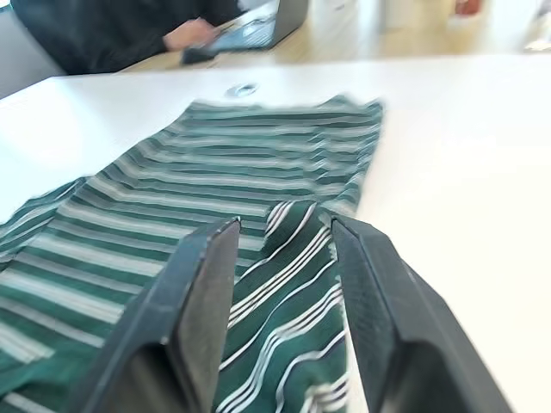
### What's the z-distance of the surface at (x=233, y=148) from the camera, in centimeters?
The distance between the lens and the surface at (x=233, y=148) is 31.9 cm.

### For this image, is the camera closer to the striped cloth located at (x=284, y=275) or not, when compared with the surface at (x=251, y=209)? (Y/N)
Y

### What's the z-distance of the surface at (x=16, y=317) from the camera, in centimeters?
In camera coordinates, the surface at (x=16, y=317) has a depth of 19.0 cm.

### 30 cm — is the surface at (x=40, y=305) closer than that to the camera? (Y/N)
Y

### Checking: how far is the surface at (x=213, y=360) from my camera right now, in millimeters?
From where the picture was taken, the surface at (x=213, y=360) is about 69 mm away.

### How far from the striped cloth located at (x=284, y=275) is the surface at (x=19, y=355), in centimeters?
The direct distance between the surface at (x=19, y=355) and the striped cloth located at (x=284, y=275) works out to 18.4 cm.

